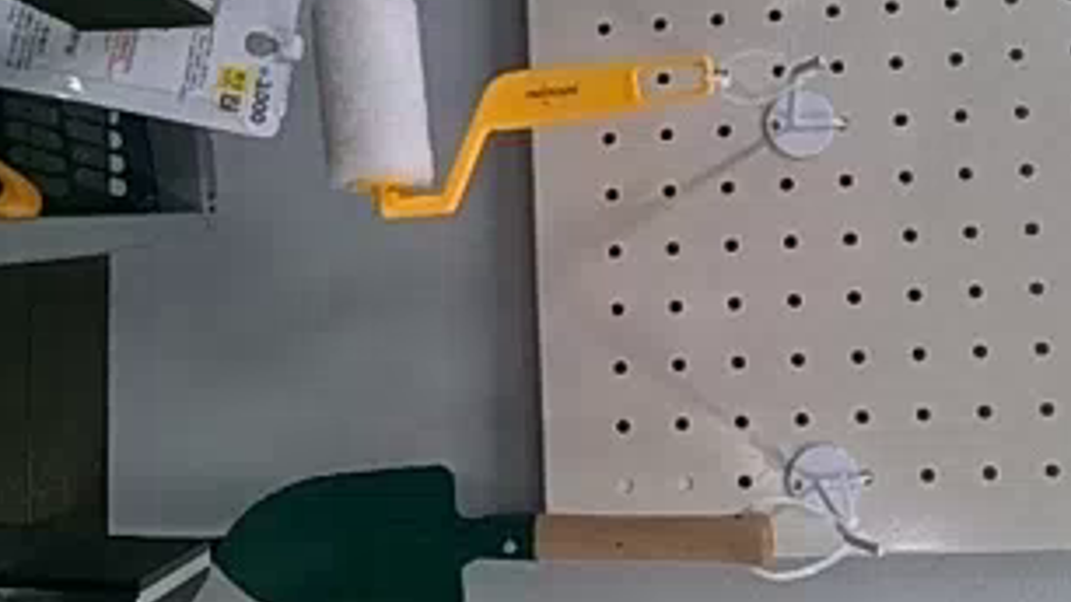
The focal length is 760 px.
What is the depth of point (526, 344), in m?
0.418
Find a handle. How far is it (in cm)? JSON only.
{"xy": [729, 540], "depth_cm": 28.1}
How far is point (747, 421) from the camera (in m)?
0.373
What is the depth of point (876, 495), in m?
0.364
